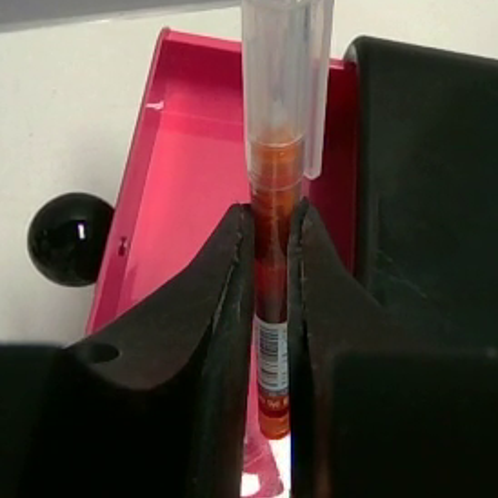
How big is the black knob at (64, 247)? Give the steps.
Real span ≈ 3.0 cm
Endpoints: (55, 282), (79, 193)
Span in pixels = √((79 - 55)² + (282 - 193)²) = 92 px
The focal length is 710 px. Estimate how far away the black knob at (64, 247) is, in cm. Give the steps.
Depth = focal length × real span / span in pixels = 710 × 3.0 / 92 = 23.2 cm
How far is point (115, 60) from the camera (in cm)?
46.4
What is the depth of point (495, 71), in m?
0.264
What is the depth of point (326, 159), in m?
0.279
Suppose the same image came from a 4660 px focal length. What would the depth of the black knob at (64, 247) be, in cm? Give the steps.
Depth = focal length × real span / span in pixels = 4660 × 3.0 / 92 = 152.0 cm
